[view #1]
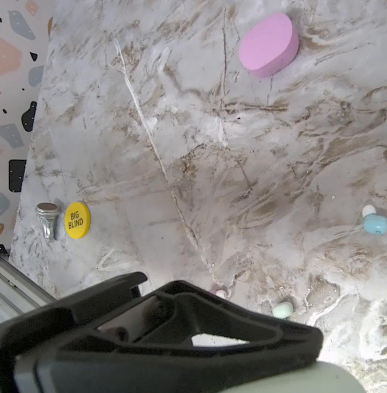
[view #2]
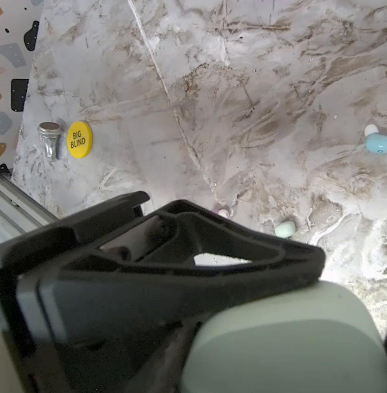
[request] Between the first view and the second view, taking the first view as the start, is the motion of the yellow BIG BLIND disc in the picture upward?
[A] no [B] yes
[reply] [B] yes
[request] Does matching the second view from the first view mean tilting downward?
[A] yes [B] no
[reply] [A] yes
